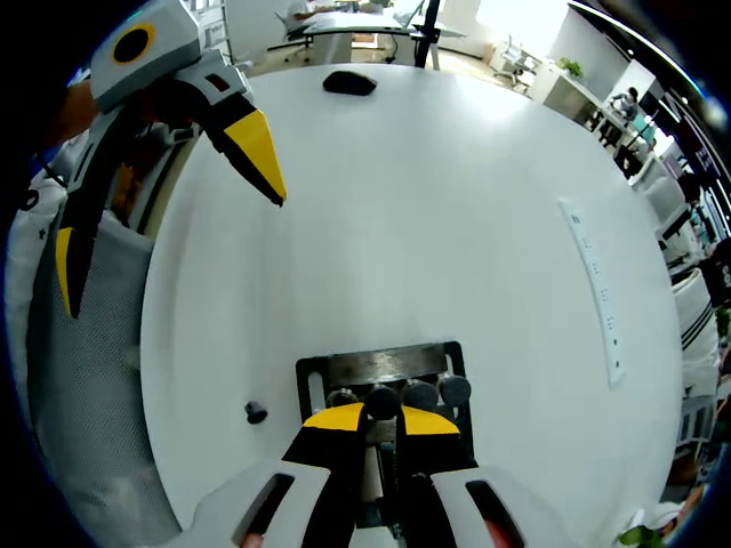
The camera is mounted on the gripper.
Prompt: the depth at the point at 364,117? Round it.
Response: approx. 29 cm

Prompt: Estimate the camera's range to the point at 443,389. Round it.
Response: approx. 12 cm

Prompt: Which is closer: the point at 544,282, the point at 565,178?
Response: the point at 544,282

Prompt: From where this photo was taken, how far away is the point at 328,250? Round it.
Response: approx. 22 cm

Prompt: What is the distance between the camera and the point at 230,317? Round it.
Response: approx. 19 cm

